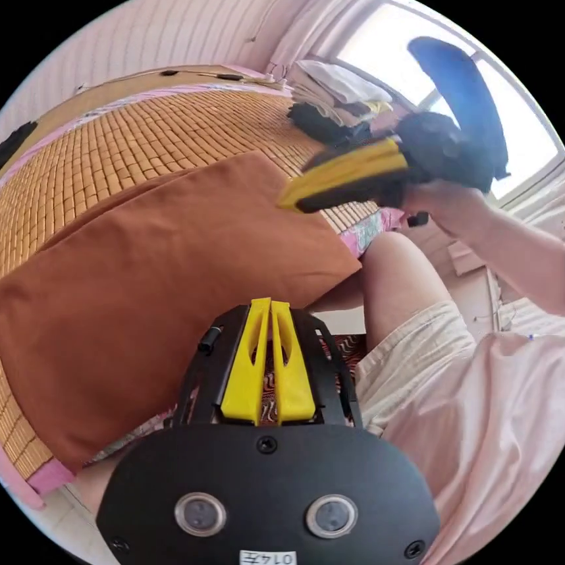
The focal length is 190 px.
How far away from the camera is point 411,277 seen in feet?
1.106

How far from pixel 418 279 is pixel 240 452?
1.363 feet

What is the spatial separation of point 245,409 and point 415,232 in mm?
2147

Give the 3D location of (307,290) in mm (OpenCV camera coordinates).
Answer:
(36, 11, 264)

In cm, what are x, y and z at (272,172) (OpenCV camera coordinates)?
(-1.7, -21.8, 33.3)

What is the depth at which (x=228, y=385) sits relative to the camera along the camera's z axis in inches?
2.53

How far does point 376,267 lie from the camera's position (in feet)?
1.395

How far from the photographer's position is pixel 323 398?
0.062 m

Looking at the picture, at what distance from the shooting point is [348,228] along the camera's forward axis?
1.443 feet

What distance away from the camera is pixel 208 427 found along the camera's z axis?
0.044m

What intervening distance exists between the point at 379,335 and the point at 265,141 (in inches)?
23.24

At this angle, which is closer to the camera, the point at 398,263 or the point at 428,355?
the point at 428,355

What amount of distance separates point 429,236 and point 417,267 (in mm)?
1695

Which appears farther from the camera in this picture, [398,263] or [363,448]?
[398,263]

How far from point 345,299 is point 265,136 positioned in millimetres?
603

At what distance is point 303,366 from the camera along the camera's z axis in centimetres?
7.6

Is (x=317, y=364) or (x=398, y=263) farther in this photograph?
(x=398, y=263)

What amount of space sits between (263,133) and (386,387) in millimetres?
728

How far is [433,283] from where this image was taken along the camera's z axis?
0.311 metres

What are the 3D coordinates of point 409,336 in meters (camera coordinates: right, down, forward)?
(0.209, 0.083, 0.253)

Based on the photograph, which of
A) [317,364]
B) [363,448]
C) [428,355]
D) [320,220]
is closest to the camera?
[363,448]

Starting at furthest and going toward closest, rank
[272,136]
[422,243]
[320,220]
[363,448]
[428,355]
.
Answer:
[422,243] → [272,136] → [320,220] → [428,355] → [363,448]

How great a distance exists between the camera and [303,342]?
89 millimetres
